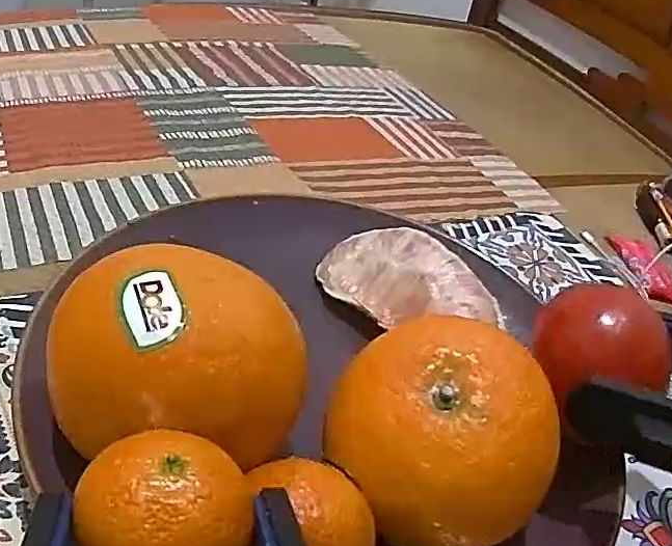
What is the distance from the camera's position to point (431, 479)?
14.0 centimetres

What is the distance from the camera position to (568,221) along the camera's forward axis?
83.1 cm

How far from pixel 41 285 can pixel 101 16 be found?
786mm

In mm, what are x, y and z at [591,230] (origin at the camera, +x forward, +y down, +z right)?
(828, -64, 354)

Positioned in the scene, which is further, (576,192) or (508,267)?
(576,192)

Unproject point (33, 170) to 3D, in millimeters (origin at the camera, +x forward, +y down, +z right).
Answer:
(618, -115, -313)

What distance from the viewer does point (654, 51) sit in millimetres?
1253

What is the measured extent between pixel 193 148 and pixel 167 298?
2.012ft

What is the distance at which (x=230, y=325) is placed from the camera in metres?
0.140

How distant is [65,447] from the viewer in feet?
0.487

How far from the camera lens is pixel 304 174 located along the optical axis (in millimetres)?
728

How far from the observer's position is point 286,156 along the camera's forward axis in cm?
75.2

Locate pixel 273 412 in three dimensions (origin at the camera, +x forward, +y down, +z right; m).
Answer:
(0.143, 0.032, -0.014)

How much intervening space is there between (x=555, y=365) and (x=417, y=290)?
6.6 centimetres

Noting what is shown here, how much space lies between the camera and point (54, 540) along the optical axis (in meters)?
0.087

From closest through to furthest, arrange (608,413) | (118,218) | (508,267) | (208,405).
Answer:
(208,405), (608,413), (508,267), (118,218)

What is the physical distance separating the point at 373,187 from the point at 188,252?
60.0 centimetres

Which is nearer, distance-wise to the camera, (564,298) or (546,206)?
(564,298)

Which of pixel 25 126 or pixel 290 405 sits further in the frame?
pixel 25 126

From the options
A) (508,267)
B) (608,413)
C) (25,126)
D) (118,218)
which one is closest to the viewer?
(608,413)

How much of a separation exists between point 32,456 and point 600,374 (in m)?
0.155

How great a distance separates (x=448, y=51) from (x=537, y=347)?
1.291 metres

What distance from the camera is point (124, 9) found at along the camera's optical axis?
1123mm
